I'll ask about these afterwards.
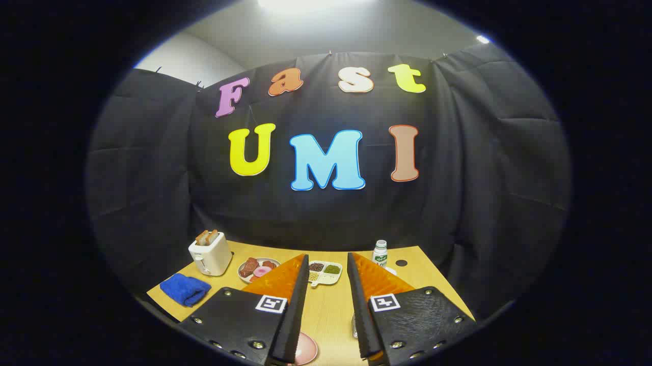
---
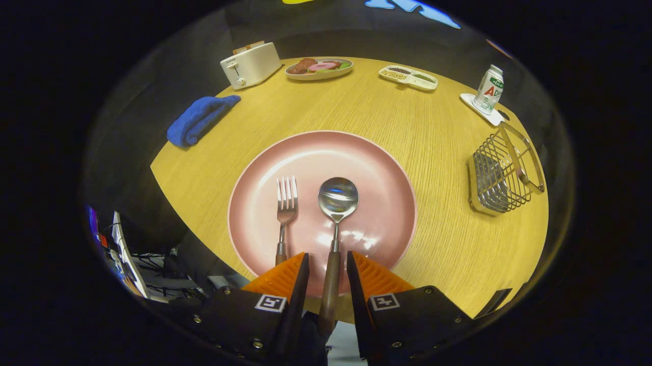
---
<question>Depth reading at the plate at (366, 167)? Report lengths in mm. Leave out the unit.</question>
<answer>203</answer>
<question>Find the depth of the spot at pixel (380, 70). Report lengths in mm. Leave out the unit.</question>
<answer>391</answer>
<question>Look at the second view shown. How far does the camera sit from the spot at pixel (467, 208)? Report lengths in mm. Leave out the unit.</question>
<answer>171</answer>
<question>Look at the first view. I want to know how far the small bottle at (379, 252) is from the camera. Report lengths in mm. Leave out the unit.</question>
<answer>519</answer>
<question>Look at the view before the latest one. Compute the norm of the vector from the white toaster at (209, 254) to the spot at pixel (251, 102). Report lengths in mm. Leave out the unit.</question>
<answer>865</answer>
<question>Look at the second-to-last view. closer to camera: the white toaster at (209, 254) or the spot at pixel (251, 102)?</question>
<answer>white toaster at (209, 254)</answer>
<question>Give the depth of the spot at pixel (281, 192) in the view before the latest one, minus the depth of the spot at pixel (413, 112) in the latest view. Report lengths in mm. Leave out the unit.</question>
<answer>504</answer>
